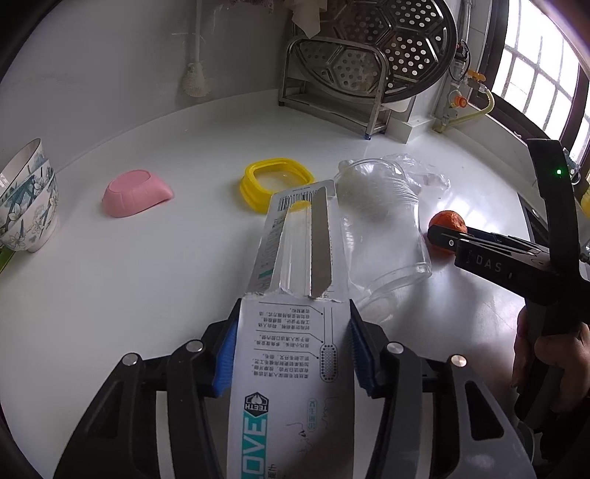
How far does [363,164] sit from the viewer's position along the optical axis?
0.207 meters

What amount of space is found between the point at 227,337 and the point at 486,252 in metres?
0.166

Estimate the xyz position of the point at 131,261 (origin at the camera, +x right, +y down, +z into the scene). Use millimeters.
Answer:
(-133, 12, 150)

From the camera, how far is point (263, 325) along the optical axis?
0.094 m

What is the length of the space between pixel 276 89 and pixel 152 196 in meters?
0.363

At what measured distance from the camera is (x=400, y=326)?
0.466 ft

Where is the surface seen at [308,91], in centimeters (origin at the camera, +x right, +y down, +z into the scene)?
(3.1, -35.7, 42.8)

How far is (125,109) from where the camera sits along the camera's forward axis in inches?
8.29

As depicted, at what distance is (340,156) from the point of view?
288mm

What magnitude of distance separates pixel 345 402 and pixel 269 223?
0.374 ft

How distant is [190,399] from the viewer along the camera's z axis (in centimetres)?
5.0

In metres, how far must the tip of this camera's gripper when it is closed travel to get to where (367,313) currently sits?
0.055

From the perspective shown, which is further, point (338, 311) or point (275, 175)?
point (275, 175)

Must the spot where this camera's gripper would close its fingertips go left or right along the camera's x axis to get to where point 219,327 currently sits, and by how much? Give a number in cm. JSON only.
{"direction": "left", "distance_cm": 3.3}

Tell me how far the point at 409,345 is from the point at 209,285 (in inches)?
5.78

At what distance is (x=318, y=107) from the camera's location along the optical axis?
366mm

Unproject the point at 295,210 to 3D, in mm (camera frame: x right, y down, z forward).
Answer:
(1, -24, 149)

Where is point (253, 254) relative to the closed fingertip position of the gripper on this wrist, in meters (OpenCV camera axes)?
(-0.031, -0.029, 0.038)

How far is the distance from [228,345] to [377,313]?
0.355ft

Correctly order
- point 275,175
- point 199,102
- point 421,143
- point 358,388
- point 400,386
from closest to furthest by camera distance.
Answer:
point 400,386
point 358,388
point 275,175
point 199,102
point 421,143

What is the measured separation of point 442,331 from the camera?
0.141m

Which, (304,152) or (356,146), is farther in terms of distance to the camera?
(356,146)

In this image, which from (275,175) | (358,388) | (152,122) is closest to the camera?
(358,388)

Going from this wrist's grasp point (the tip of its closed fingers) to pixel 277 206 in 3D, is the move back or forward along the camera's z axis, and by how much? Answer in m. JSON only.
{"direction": "forward", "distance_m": 0.029}

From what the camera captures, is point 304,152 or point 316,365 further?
point 304,152

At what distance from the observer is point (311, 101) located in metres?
0.384

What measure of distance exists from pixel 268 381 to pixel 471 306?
0.190 m
